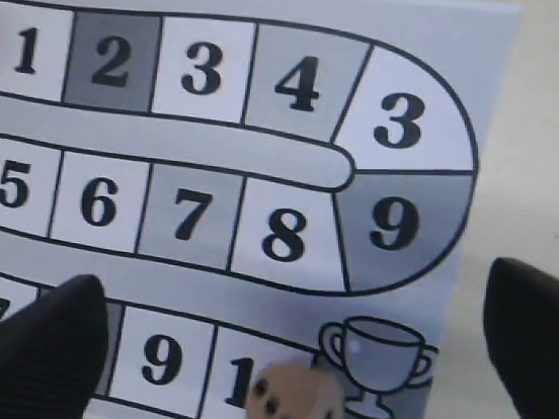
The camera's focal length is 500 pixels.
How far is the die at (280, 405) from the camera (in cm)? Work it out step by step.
Real size ≈ 4.1 cm
Edge pixels: (244, 405), (342, 405)
Size in the image = 342 - 244 = 98 px
Distance = focal length × real size / size in the image = 500 × 4.1 / 98 = 20.9 cm
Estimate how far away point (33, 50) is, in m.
0.246
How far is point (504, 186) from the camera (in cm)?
19.6
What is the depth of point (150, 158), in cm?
23.2
